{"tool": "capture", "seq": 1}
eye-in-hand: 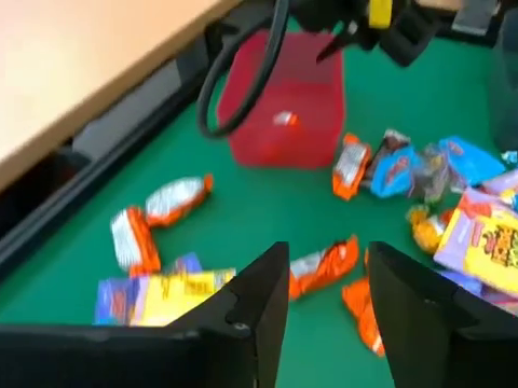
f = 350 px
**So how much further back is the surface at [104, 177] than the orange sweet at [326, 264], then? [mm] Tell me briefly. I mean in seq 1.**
103mm farther.

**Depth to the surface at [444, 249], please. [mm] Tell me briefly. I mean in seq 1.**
It's roughly 278mm from the lens.

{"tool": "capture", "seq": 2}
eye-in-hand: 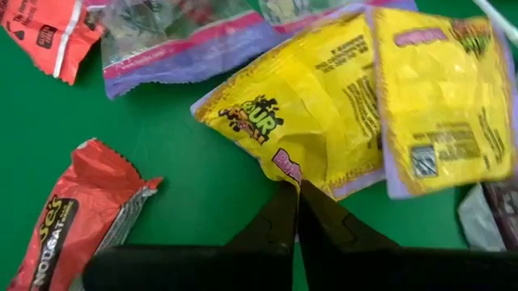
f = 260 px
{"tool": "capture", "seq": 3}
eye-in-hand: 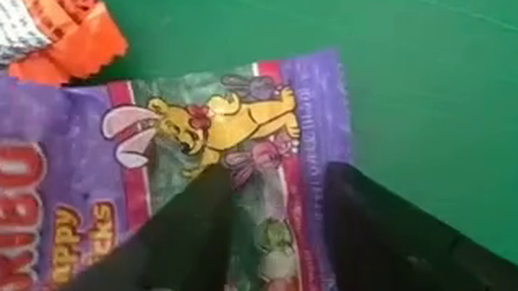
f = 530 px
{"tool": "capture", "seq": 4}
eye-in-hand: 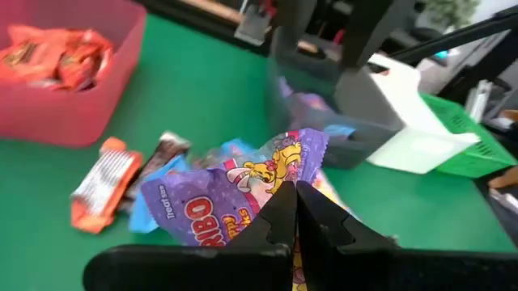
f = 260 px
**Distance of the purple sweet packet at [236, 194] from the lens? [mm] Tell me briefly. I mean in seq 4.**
Roughly 116mm from the viewpoint.

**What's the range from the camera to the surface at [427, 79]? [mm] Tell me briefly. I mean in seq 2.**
Maybe 115mm.

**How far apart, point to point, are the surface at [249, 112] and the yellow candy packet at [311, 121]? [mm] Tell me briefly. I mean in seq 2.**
The distance is about 25mm.

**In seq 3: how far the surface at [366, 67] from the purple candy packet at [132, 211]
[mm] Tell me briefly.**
roughly 54mm

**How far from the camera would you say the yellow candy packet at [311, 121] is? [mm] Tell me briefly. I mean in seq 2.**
Its depth is about 103mm.

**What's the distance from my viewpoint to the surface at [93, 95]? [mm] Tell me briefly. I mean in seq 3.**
I'd say 100mm.

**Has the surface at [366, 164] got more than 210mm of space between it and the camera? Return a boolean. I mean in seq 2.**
False

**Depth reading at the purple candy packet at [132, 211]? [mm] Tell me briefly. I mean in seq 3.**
Approximately 102mm.

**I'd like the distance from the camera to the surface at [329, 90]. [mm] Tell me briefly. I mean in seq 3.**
Estimated at 101mm.

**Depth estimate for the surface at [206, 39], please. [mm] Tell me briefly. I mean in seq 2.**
I'd say 109mm.

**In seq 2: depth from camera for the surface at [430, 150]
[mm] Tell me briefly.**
113mm.

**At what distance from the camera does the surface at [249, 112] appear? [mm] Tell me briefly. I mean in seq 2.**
The camera is 100mm from the surface at [249, 112].

